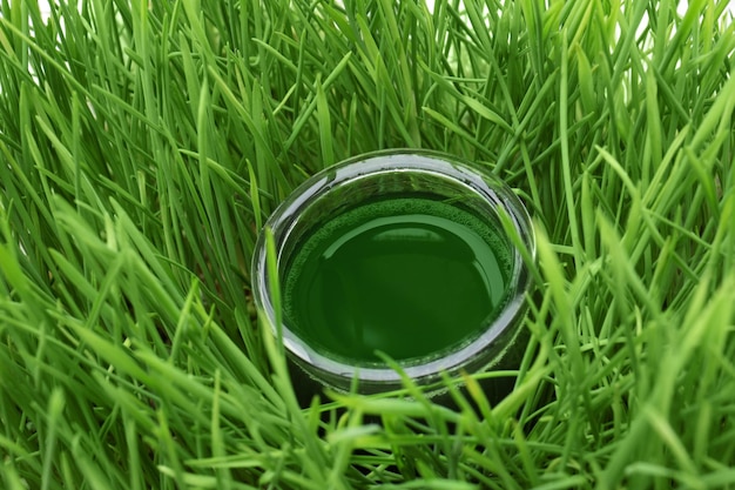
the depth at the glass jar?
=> 288 millimeters
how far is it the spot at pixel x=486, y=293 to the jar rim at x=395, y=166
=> 37 millimeters
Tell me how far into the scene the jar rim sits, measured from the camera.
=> 287 millimeters
